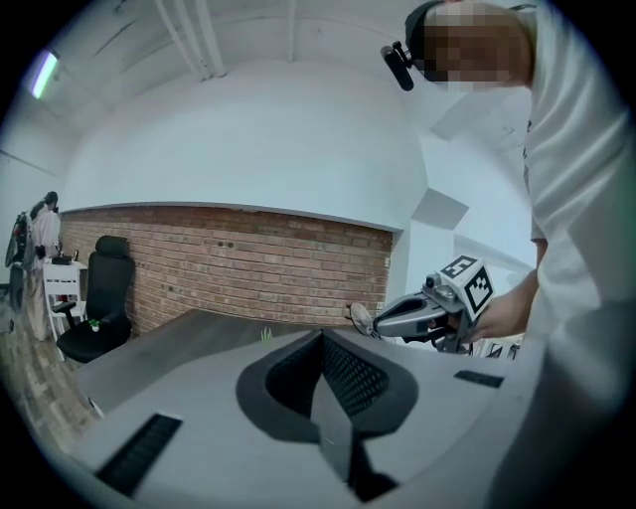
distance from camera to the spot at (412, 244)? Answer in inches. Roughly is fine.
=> approximately 32 in
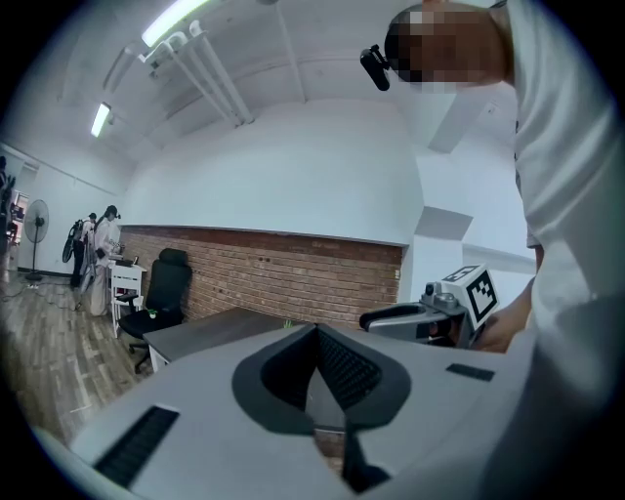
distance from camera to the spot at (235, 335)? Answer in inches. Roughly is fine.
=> approximately 27 in
